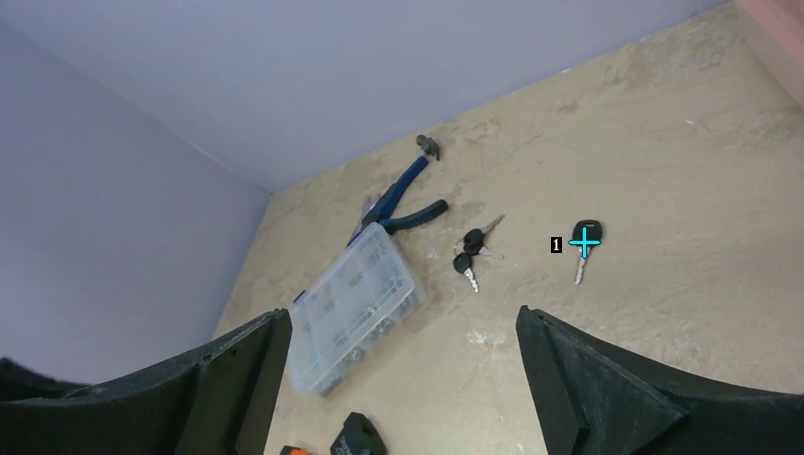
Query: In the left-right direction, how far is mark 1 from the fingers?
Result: Right 6.5 inches
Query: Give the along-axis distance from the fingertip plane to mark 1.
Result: 6.8 inches
